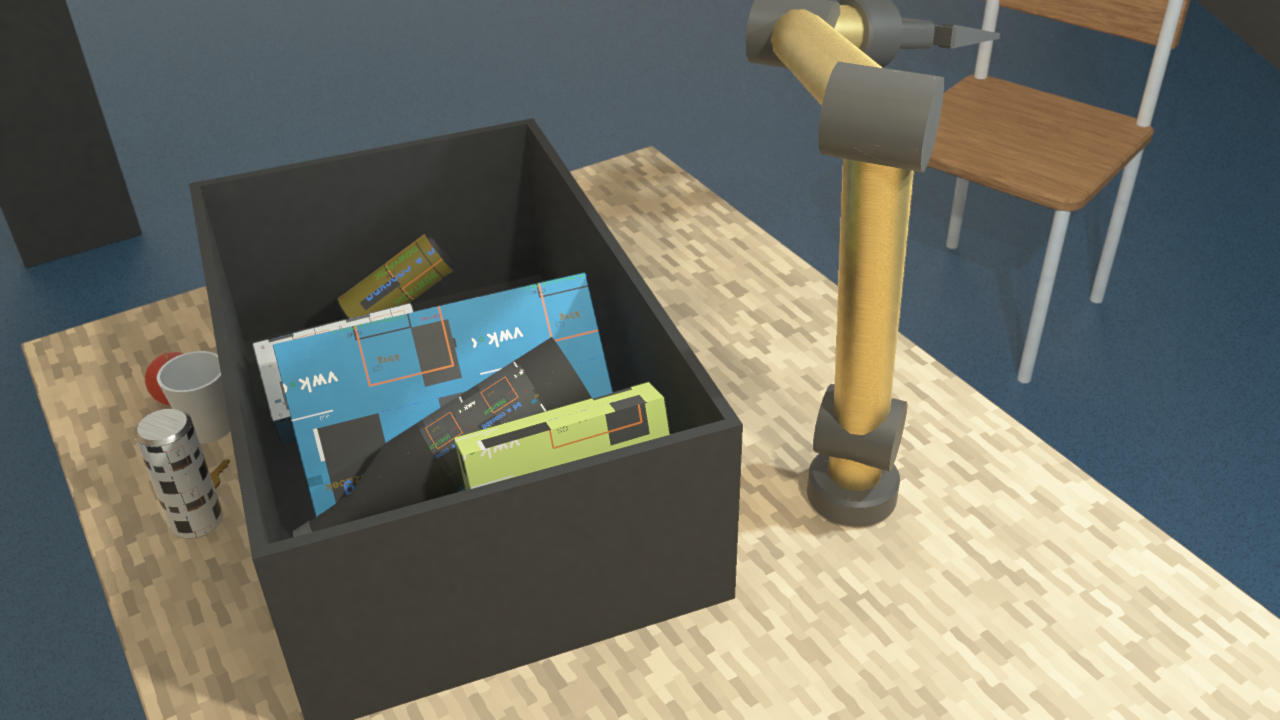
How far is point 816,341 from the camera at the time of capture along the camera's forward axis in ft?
4.715

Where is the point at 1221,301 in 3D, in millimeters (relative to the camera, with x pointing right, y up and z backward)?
(1371, 138, -2808)

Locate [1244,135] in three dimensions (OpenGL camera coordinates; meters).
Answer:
(1.747, 0.649, -3.441)

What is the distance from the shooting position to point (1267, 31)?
3.819 m

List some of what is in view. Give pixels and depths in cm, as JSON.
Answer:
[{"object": "cup", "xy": [199, 399], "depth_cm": 126.8}]

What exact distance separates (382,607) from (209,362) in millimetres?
482

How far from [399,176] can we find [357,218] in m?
0.072

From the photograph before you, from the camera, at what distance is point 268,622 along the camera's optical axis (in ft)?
3.662

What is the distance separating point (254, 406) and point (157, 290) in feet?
5.997

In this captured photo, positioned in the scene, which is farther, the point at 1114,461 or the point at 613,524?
the point at 1114,461

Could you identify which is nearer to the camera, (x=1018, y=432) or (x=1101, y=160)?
(x=1018, y=432)

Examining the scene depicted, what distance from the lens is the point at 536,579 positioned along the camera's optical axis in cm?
101.0

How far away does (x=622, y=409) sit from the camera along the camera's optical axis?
1.052 m

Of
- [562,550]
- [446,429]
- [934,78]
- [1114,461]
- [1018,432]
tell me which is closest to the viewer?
[934,78]

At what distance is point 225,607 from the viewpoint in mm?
1131

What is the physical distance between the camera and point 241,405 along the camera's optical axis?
1.044 metres

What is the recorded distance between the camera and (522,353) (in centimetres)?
119.5

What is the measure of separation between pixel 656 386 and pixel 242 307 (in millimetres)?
564
